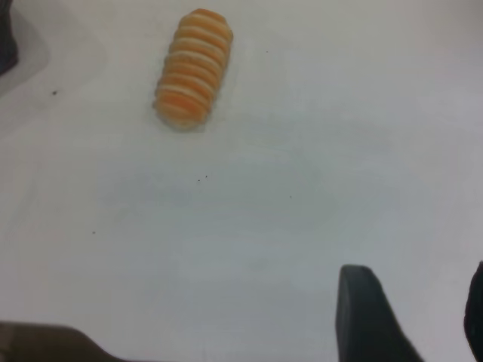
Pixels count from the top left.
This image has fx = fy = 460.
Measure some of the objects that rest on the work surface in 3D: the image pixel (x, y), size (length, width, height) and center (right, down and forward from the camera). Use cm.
1. orange striped bread roll: [196, 62], [14.2, 6.0, 4.4], [-4.9, -12.0, 50.2] cm

